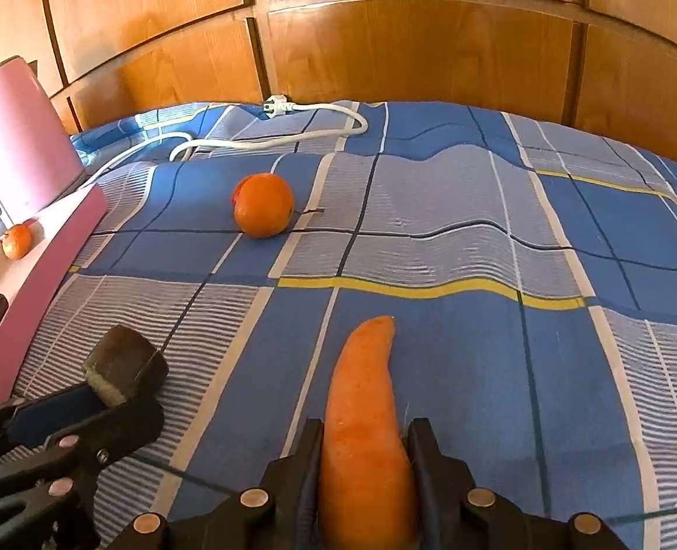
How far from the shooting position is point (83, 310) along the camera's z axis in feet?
0.633

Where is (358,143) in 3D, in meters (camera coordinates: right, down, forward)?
(0.016, -0.120, 0.310)

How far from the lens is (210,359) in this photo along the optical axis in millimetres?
150

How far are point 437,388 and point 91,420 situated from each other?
0.126m

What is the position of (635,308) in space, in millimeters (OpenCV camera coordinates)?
(155, 11, 141)

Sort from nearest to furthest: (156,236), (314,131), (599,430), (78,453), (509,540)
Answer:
(509,540) → (78,453) → (599,430) → (156,236) → (314,131)

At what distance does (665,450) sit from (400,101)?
0.429 meters

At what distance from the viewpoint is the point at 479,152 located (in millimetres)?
249

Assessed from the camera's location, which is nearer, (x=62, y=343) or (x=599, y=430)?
(x=599, y=430)

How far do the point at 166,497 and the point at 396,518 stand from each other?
3.33 inches

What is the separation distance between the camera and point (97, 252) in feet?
0.800

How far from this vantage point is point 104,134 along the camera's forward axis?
1.512ft

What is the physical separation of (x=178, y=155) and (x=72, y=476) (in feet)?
1.018

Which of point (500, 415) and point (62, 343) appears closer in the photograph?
point (500, 415)

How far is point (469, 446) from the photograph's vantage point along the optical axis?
0.105 metres

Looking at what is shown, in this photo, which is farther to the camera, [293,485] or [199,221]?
[199,221]

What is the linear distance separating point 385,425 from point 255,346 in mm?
76

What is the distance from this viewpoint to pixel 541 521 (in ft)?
0.191

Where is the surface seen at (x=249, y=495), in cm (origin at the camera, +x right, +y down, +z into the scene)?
(-2.2, 5.0, 7.1)

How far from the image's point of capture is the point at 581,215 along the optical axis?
0.206 meters

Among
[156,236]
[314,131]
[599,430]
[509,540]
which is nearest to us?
[509,540]

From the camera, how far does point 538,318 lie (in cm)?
14.4

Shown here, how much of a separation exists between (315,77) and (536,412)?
43.3 cm
